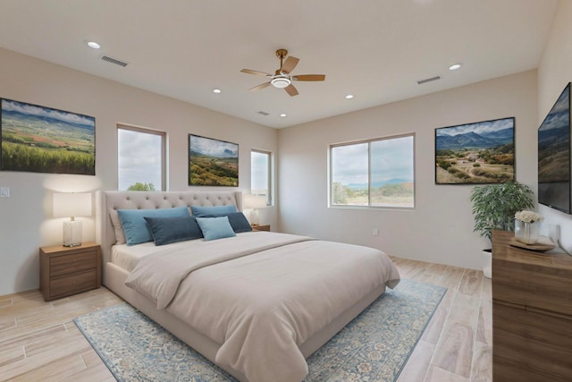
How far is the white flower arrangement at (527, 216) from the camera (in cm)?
179.3
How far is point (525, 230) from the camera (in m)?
1.81
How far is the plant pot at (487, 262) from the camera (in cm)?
350.4
